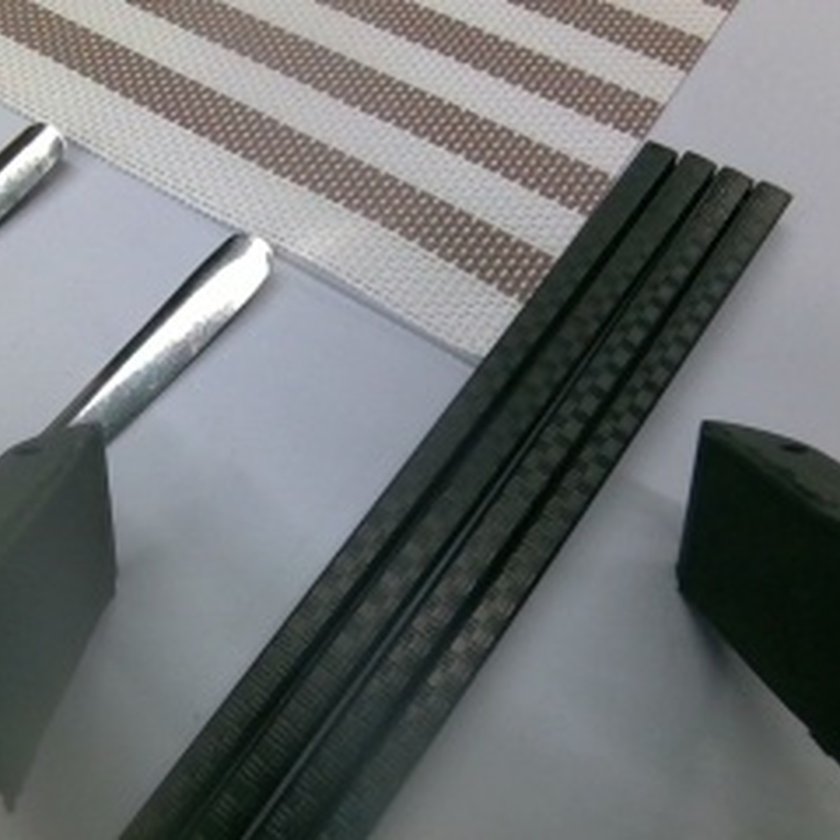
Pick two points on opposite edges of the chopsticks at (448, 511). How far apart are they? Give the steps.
Real size ≈ 2.3 cm
Edges: (398, 474), (538, 580)
Size in the image = √((538 - 398)² + (580 - 474)²) = 176 px
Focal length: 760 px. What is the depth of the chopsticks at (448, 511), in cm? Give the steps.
Depth = focal length × real size / size in the image = 760 × 2.3 / 176 = 9.9 cm
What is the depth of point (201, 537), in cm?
10.5
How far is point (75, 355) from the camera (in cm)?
11.9
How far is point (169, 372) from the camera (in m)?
0.117
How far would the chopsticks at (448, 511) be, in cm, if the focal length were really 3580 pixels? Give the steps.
Depth = focal length × real size / size in the image = 3580 × 2.3 / 176 = 46.8 cm
